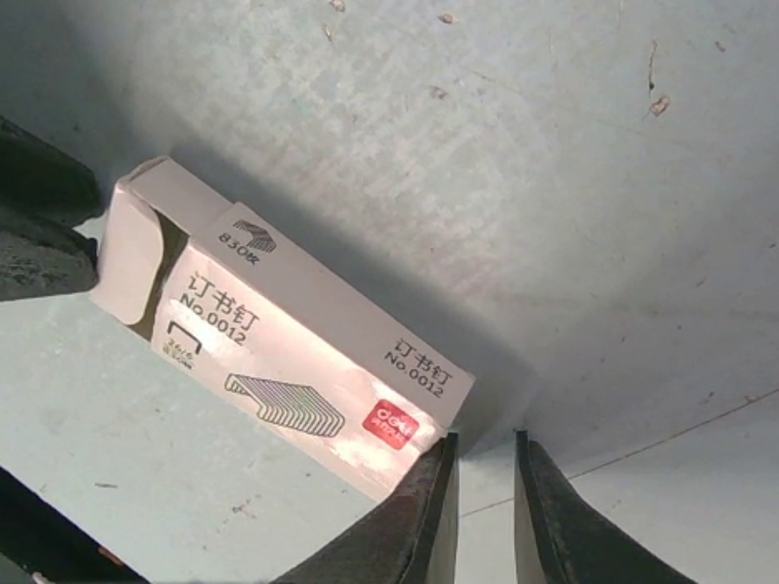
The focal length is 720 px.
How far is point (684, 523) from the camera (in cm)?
15.2
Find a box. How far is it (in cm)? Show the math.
Location: (238, 306)
Endpoints: (110, 211), (426, 448)
Apparent span = √((426 − 110)² + (448 − 211)²) = 395 px
Real span ≈ 6.6 cm
Distance from the camera = focal length × real span / apparent span = 720 × 6.6 / 395 = 12.0 cm
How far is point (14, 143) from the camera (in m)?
0.119
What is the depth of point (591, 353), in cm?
13.2
